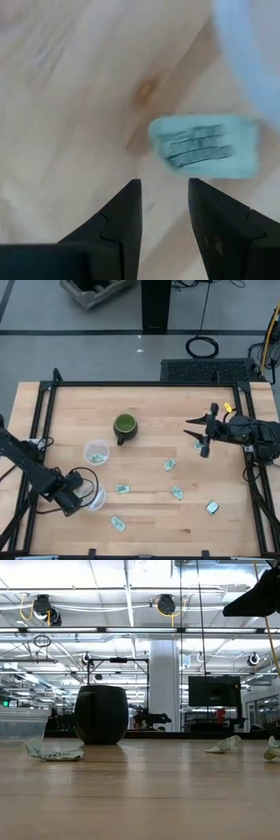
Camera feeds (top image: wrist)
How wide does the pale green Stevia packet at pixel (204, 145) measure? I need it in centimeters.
Maybe 3.1 centimeters.
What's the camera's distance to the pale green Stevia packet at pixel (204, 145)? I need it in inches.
About 4.8 inches from the camera.
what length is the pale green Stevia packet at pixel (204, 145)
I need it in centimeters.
5.2 centimeters, roughly.
